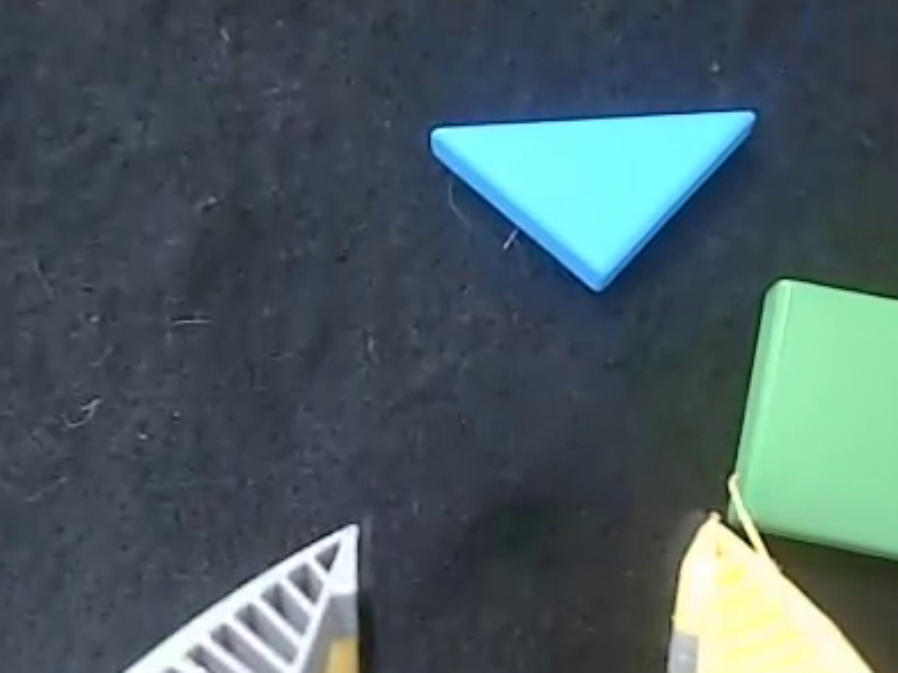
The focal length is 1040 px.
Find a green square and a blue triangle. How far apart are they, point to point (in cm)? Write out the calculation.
Green square: pixel (885, 424), depth ≈ 14.2 cm
Blue triangle: pixel (599, 186), depth ≈ 15.3 cm
Gap in the image plane ≈ 5.1 cm
Depth gap = 15.3 − 14.2 = 1.1 cm
Distance = √(gap in the image plane² + depth gap²) = √(5.1² + 1.1²) = 5.2 cm
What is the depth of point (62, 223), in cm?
16.6
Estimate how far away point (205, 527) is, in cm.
15.6
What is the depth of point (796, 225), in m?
0.157
